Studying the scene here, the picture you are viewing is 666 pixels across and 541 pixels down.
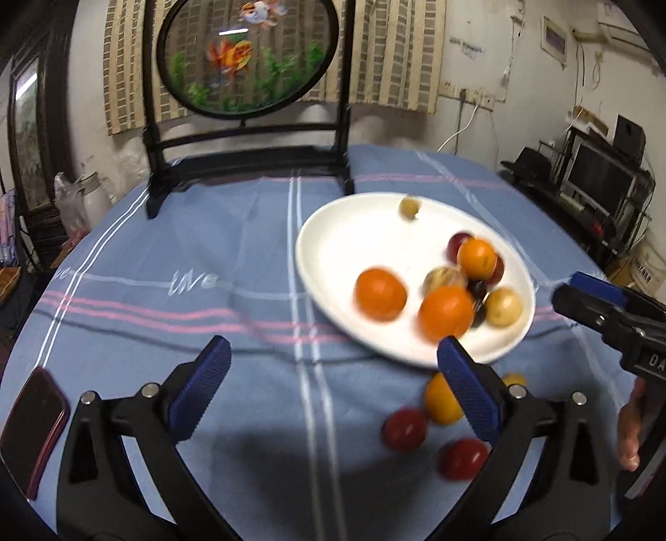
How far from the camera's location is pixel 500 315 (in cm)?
18.7

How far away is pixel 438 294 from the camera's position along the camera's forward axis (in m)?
0.180

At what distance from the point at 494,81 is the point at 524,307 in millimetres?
1293

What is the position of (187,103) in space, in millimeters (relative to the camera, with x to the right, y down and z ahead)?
(-241, -264, 309)

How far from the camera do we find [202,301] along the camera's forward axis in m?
0.212

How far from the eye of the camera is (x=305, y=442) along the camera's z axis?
13.8 centimetres

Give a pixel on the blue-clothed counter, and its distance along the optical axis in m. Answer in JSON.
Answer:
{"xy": [167, 333], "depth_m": 0.187}

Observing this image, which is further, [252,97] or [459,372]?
[252,97]

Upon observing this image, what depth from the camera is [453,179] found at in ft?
1.515

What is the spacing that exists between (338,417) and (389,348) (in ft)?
0.195

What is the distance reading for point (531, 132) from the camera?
3.227 feet

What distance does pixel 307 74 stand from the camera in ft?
1.071

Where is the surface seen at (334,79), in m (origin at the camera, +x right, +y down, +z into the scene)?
(0.003, -0.691, 0.777)

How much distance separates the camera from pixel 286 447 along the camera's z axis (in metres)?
0.133

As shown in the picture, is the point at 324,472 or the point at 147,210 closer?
the point at 324,472

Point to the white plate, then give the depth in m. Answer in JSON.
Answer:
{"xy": [333, 250], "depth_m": 0.274}

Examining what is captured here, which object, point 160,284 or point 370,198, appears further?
point 370,198

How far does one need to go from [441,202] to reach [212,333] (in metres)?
0.378

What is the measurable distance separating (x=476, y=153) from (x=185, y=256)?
1.341m
